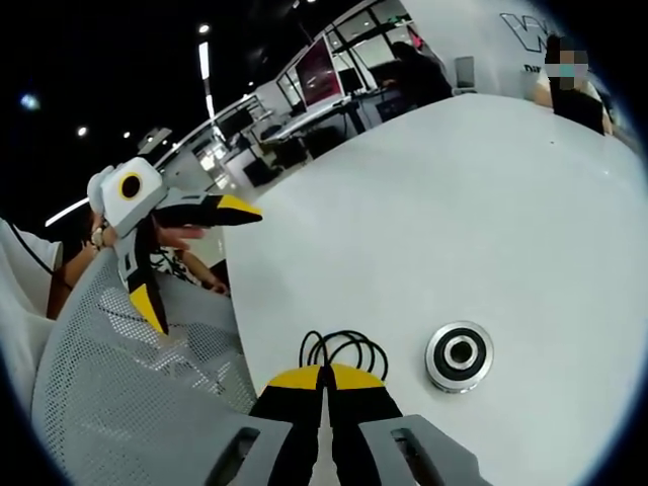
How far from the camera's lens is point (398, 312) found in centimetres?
14.9

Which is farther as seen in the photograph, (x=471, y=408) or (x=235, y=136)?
(x=235, y=136)

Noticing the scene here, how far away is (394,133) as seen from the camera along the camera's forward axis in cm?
44.1

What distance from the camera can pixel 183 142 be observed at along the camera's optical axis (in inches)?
153.48

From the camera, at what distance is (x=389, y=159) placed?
1.109ft

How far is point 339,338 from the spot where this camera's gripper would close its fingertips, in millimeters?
31

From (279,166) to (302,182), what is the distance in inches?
139.72

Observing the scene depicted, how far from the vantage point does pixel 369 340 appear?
0.14 metres

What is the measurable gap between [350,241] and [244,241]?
0.21 m

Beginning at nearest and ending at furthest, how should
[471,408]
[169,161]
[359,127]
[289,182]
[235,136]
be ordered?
[471,408] → [289,182] → [359,127] → [235,136] → [169,161]

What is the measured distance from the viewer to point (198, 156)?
4.18 meters

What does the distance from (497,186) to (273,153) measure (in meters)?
4.05

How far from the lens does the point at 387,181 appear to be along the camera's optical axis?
0.28 meters

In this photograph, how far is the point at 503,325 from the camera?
0.10 metres

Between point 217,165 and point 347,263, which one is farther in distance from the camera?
point 217,165

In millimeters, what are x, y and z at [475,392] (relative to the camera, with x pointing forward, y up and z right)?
(85, -79, 88)

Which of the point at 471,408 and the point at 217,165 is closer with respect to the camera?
the point at 471,408

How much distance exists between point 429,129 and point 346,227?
1.193ft

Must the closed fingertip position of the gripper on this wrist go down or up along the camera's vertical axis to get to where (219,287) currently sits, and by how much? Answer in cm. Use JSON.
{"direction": "down", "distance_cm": 4.7}

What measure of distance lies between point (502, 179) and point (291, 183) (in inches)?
16.32

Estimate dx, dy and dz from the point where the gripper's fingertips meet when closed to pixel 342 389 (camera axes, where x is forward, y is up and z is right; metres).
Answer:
(-0.048, 0.007, 0.003)

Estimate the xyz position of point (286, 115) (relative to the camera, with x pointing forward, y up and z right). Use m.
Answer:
(4.507, 3.649, -1.018)

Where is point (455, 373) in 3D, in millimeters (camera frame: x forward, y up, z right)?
(87, -61, 69)

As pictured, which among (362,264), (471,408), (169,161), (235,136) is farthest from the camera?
(169,161)

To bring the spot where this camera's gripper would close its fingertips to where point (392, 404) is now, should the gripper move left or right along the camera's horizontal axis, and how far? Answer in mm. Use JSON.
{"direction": "right", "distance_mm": 20}

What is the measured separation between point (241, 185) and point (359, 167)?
3783mm

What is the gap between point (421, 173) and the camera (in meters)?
0.26
